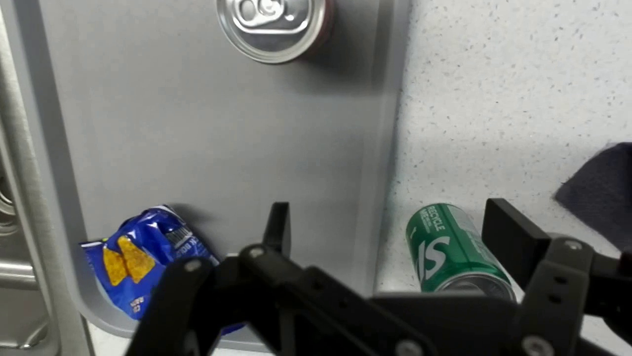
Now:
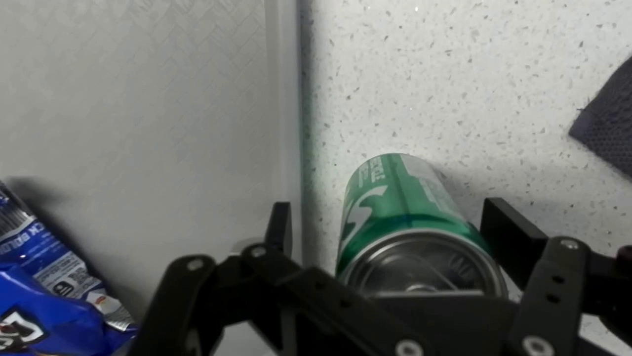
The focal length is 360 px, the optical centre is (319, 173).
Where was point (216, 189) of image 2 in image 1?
[318, 218]
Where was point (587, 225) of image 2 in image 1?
hidden
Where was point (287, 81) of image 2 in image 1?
[381, 159]
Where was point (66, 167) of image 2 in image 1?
[213, 198]
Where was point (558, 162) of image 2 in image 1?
[546, 213]
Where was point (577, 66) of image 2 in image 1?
[564, 157]
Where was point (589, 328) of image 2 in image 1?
hidden
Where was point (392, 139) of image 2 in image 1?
[441, 193]
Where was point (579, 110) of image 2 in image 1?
[562, 183]
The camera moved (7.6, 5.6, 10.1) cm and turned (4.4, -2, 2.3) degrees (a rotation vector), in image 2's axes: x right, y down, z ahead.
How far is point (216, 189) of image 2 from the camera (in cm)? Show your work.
In image 1: (318, 218)
Lens distortion: small
With the camera's turn undone = (318, 218) rotated by (-4.4, 2, -2.3) degrees = (333, 246)
Disparity in x = 333 - 216 = 117 px
Pixels from centre = 333 - 319 = 14 px
Depth = (focal length * move right - pixels from centre * move ahead) / disparity = (360 * 7.6 - 14 * 10.1) / 117 = (2736 - 141.4) / 117 = 2594.6 / 117 = 22.2 cm
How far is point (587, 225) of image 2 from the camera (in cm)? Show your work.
In image 1: hidden, so can't triangulate
Depth by eye ~ 20.7 cm
